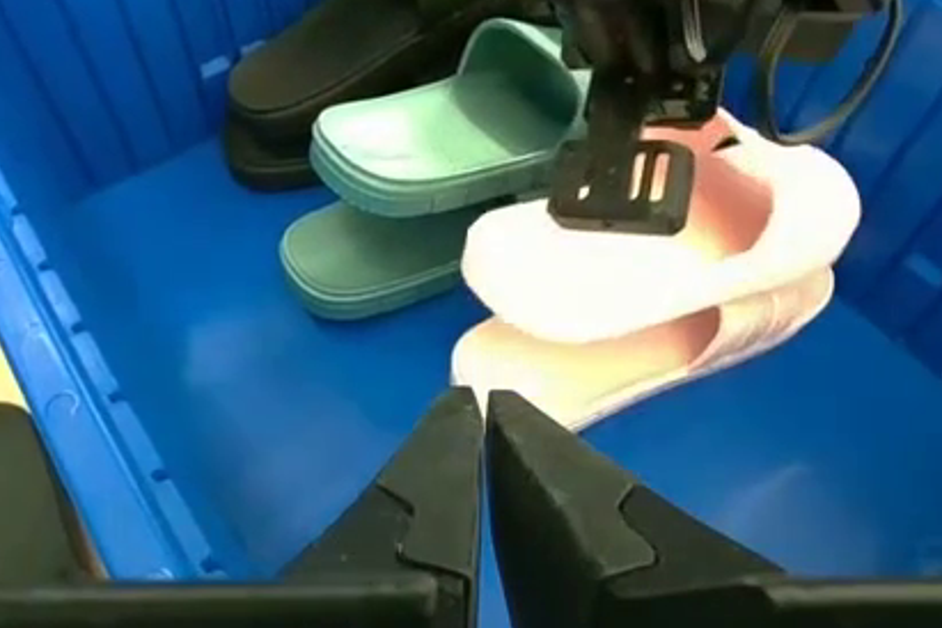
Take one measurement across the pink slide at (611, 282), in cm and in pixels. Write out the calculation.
Actual size: about 22.2 cm
Endpoints: (455, 348), (850, 182)
Apparent size = sqrt((850 - 455)^2 + (348 - 182)^2) = 428 px
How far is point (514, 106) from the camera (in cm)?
45.7
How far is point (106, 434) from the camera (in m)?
0.22
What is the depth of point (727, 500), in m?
0.41
